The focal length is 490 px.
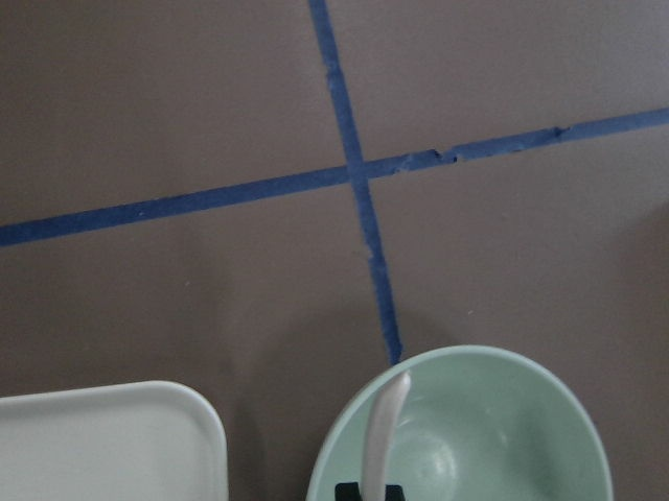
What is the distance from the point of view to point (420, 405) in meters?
0.248

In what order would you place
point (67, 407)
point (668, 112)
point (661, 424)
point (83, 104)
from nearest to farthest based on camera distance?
point (67, 407), point (83, 104), point (661, 424), point (668, 112)

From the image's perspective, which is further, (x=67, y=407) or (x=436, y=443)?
(x=436, y=443)

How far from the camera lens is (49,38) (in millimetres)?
249

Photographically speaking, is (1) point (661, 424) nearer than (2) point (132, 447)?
No

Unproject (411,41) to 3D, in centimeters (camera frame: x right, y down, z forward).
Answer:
(4.4, -12.4, 28.3)

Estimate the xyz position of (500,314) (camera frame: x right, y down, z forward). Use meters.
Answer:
(0.093, 0.035, 0.274)

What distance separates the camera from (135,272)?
0.243 metres

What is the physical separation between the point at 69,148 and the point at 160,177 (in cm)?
4.6

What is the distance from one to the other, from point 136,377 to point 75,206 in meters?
0.090

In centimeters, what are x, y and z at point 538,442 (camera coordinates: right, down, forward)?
(9.9, 9.2, 23.6)

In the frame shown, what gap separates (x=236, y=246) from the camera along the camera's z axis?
252 millimetres

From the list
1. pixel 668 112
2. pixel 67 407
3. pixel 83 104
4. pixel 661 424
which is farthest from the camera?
pixel 668 112

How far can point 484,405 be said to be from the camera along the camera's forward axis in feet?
0.801

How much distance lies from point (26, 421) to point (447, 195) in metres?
0.241

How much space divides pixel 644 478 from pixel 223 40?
13.52 inches

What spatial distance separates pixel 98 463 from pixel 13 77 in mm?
195

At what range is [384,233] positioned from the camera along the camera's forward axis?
26.7 cm

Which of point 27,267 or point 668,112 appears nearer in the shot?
point 27,267

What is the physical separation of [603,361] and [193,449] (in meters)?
0.231

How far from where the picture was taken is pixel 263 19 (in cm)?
26.9

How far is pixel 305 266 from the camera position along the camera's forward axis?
0.844ft

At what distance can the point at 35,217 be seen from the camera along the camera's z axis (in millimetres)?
238
